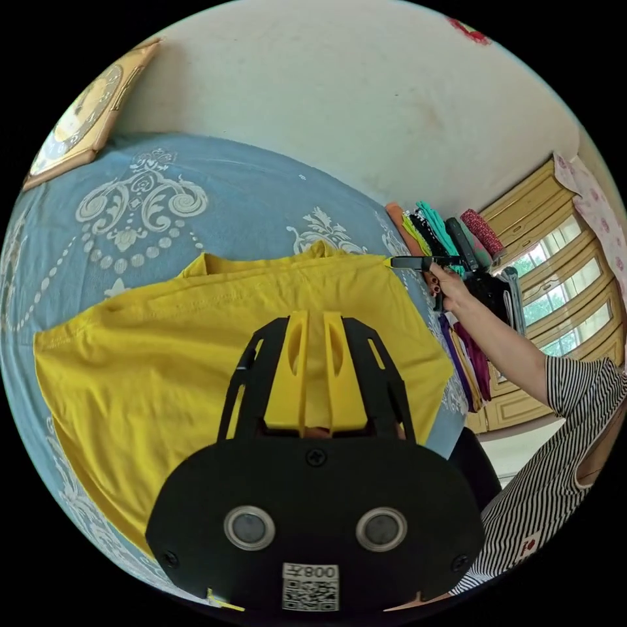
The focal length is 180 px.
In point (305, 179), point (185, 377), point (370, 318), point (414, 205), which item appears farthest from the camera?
point (414, 205)

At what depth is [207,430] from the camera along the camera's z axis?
15.2cm

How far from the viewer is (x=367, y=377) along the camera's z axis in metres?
0.077

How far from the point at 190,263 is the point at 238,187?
0.241 meters

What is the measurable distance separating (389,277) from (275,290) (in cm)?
36.5

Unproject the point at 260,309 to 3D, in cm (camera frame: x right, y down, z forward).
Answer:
(-7.9, -1.1, 25.4)

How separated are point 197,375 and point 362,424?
0.614 ft

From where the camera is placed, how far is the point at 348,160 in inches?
25.08

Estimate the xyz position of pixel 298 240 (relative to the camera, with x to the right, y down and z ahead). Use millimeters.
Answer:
(-38, -164, 370)

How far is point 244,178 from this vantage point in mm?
355

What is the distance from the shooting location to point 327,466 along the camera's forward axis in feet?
0.146

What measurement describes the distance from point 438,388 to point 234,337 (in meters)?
0.532

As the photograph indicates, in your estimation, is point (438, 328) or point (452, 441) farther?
point (438, 328)

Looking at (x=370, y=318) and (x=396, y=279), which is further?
(x=396, y=279)

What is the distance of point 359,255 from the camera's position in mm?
461

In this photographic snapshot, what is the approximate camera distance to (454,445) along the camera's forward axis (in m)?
0.429

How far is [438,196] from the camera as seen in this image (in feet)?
3.153

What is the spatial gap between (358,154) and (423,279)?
2.131 feet

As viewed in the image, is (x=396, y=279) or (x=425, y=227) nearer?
(x=396, y=279)

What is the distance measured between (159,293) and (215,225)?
16.9cm

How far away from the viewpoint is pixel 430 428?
0.350 meters

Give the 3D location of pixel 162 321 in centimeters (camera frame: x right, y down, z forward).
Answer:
(-17.1, 0.5, 16.0)

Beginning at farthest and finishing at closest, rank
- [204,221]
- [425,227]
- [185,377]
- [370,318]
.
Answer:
[425,227] > [370,318] > [204,221] > [185,377]
